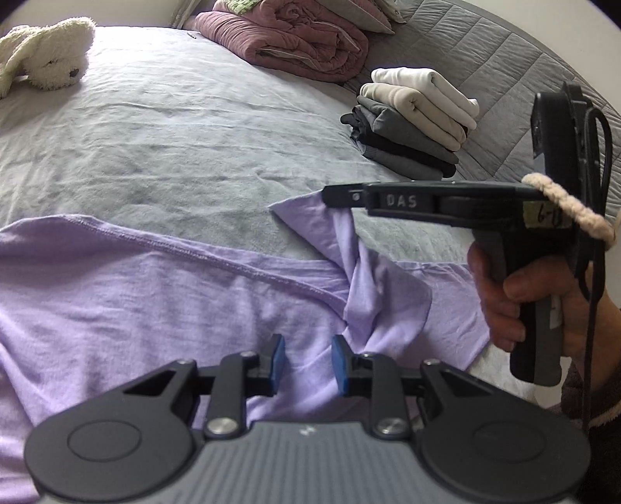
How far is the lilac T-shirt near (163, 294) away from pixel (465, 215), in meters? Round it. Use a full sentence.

The Euclidean distance from the lilac T-shirt near (163, 294) to pixel (465, 215) measures 0.16m.

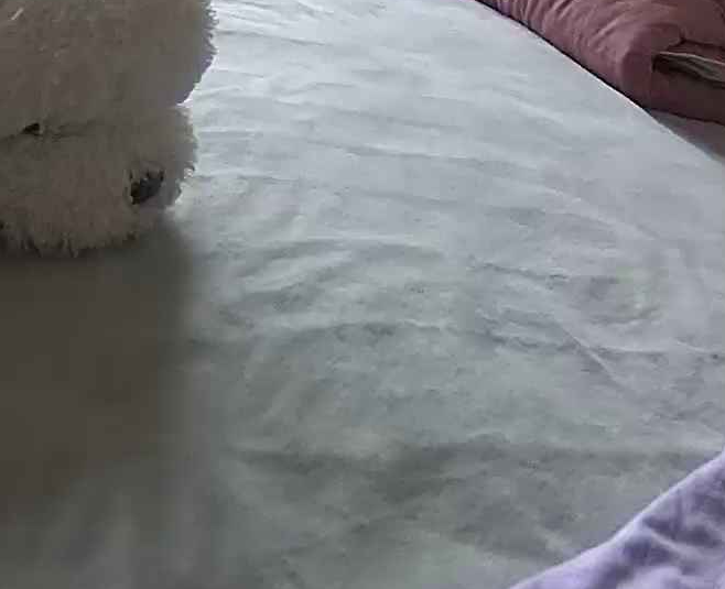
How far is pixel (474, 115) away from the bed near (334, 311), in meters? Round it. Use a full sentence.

The Euclidean distance from pixel (474, 115) to the bed near (334, 311) measures 0.31m.

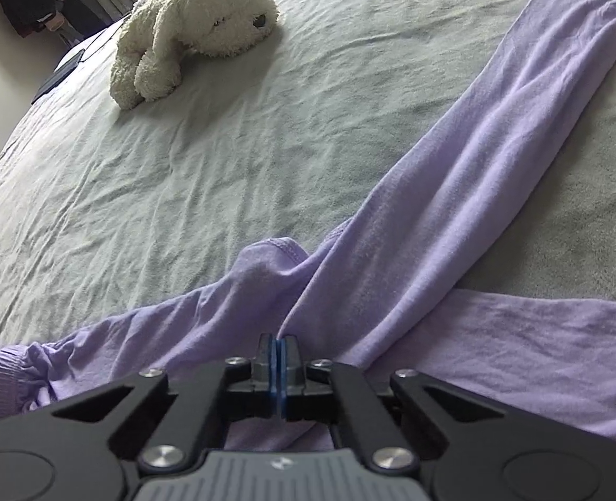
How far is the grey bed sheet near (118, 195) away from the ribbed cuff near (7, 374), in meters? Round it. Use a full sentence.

The Euclidean distance from the grey bed sheet near (118, 195) to the ribbed cuff near (7, 374) measures 0.21m.

